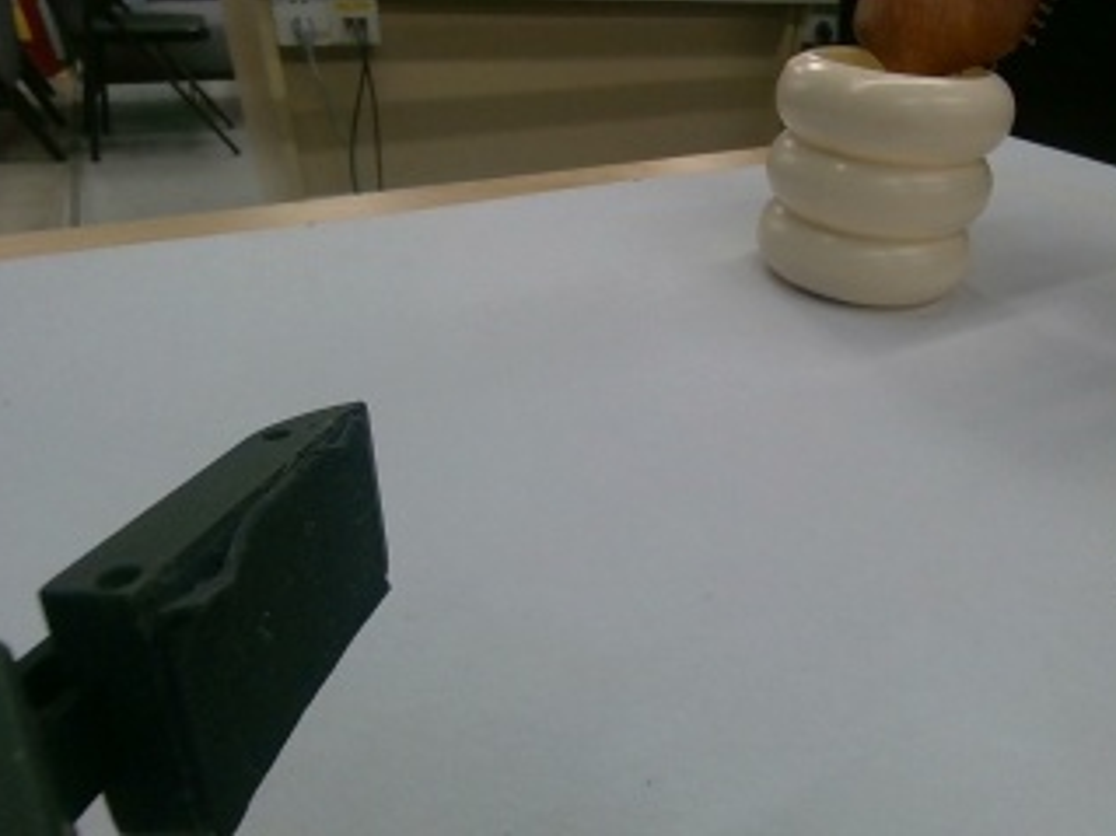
### Does the cream holder at pixel [879, 169] measure less than 7 centimeters in width? Return JSON.
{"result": false}

### In camera-relative terms, what left/right, up/down and forward/back movement carries the cream holder at pixel [879, 169] to the position of the hairbrush at pixel [935, 36]? [cm] Positive means right and up and forward. Return JSON.
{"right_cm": 2.7, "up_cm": 6.0, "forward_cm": 0.8}

